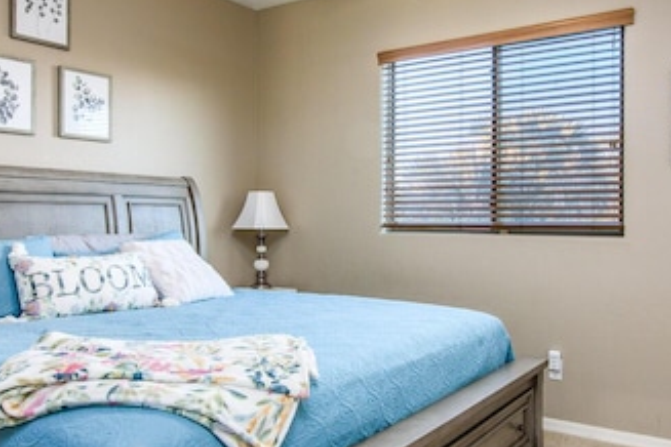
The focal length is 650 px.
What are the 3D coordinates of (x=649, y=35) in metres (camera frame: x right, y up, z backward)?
(1.56, 0.93, -3.20)

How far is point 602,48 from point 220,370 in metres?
2.77

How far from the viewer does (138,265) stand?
308cm

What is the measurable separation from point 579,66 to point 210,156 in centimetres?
237

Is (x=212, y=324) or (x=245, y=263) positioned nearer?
(x=212, y=324)

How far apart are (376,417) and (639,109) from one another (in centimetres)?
228

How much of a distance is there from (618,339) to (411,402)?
1.72 m

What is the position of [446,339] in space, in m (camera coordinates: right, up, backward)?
(0.41, -0.42, -2.32)

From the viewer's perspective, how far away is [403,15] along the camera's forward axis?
407 cm

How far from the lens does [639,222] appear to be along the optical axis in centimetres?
320

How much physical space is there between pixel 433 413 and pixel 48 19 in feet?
9.38

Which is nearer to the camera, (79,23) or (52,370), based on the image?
(52,370)

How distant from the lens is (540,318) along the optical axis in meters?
3.49

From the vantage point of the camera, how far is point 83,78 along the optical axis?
146 inches

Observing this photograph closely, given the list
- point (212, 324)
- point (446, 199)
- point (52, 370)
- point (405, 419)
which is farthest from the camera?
point (446, 199)

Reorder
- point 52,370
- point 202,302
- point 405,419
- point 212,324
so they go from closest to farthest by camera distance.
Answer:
point 52,370, point 405,419, point 212,324, point 202,302

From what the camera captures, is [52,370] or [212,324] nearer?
[52,370]

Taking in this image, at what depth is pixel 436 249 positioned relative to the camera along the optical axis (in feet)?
12.8

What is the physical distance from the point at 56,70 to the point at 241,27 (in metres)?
1.45

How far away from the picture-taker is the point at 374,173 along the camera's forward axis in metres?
4.16

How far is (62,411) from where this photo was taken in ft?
4.56

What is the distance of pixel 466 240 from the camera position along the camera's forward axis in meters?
3.78

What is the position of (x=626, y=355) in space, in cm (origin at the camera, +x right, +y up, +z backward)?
(149, -68, -320)
